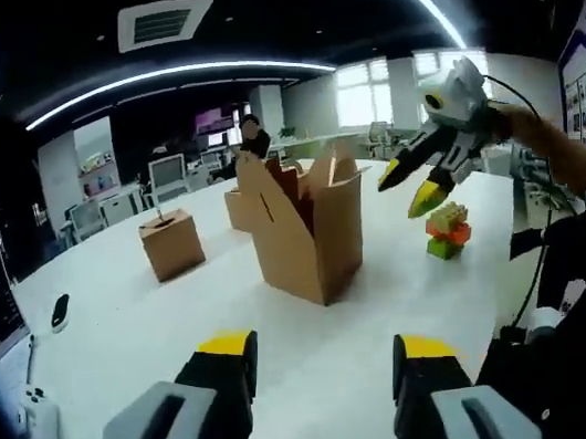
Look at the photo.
Q: what is distance of point column 320, row 30 to the camera
A: 280.4 cm
Q: Point column 327, row 292 is how far from point column 399, row 270?
A: 10.3 cm
Q: What's the distance from my viewpoint to point column 174, row 257?
A: 34.8 cm
Q: Depth-wise, point column 491, row 140 or point column 192, row 65: which comes first?
A: Point column 491, row 140
Q: camera to point column 399, row 270 distance pls
A: 27.0 cm
